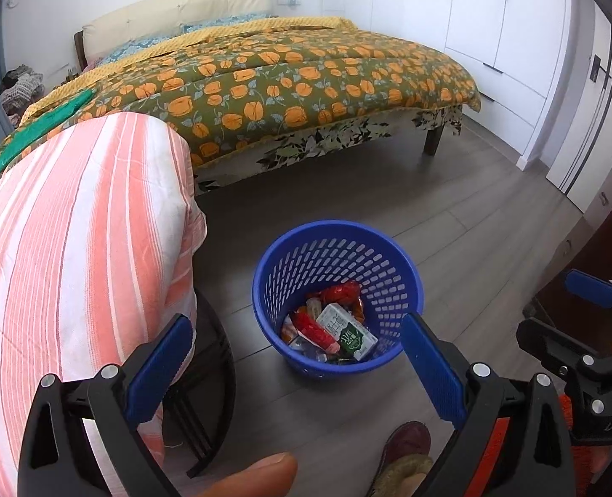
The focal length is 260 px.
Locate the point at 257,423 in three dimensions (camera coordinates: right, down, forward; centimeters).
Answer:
(-10.0, 37.9, 45.6)

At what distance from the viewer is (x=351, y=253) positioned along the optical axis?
0.491 metres

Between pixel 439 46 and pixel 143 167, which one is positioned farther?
pixel 439 46

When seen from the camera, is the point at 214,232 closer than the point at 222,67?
No

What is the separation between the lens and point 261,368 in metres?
0.533

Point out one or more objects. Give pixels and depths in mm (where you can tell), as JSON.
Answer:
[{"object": "grey wood floor", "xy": [466, 235], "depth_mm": 785}, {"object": "cream headboard", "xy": [179, 11]}, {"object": "trash", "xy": [331, 327], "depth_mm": 488}, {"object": "bed", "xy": [298, 83], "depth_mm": 492}, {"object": "blue basket", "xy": [398, 268], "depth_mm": 423}, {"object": "dark-framed chair", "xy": [209, 385], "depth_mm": 495}]

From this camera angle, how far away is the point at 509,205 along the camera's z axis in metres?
0.908

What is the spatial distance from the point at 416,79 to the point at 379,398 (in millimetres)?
873

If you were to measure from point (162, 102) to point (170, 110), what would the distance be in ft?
0.095

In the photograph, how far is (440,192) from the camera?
0.914 m

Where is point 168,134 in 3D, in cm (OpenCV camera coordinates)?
(-14.9, -12.5, 23.3)

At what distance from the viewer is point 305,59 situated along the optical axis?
51.5 cm

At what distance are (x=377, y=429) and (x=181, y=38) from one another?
5.264ft

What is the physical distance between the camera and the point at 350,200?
0.856 metres

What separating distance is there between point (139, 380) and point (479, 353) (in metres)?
0.746

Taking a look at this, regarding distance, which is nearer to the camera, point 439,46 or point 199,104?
point 199,104

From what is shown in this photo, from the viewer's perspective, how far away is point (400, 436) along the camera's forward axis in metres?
0.400

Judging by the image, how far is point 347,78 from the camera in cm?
52.8
